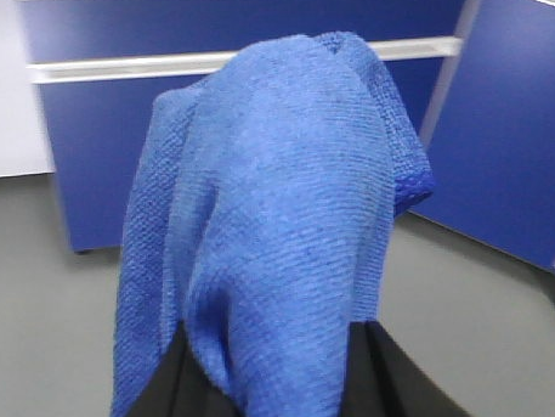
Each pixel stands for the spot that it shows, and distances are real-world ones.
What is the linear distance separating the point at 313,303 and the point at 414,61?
1134 millimetres

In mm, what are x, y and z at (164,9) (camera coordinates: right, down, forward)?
(-178, -316, 962)

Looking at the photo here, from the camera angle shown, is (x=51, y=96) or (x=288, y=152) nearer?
(x=288, y=152)

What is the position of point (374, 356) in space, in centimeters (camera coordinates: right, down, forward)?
(1.5, 2.3, 9.6)

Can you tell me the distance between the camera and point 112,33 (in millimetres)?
970

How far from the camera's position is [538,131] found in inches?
46.13

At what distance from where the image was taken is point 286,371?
0.09 meters

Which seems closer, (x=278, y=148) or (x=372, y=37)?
(x=278, y=148)

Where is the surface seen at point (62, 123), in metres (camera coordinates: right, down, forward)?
(-0.372, -0.148, 1.056)

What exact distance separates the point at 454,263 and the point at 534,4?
2.102 ft

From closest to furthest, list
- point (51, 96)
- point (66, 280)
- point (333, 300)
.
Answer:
point (333, 300) < point (51, 96) < point (66, 280)

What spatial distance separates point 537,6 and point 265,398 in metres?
1.12

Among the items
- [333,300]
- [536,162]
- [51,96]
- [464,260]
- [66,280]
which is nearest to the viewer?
[333,300]

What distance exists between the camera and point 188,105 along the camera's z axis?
14.2 cm

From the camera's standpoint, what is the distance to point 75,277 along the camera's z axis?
4.376 ft

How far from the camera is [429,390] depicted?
84 mm

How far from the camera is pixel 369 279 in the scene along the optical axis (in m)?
0.12

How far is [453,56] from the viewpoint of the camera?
3.863 feet

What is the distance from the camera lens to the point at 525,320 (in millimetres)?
1350

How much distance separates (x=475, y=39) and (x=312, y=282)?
1150mm

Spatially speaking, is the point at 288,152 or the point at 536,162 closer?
the point at 288,152

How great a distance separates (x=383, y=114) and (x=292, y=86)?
0.03m

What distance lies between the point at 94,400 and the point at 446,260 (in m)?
0.85
